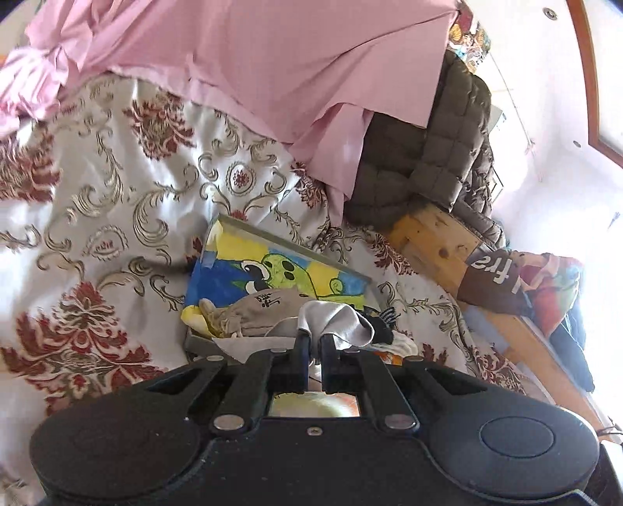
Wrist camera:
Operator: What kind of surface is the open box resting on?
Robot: A shiny floral-patterned fabric
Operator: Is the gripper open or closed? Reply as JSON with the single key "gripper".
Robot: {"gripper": "closed"}
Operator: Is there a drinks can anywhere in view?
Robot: No, there isn't
Operator: Tell me the distance between the camera and the olive quilted jacket at <436, 156>. Use millimetres. Answer in a sentence.
Robot: The camera is 685 mm from the olive quilted jacket at <436, 156>.
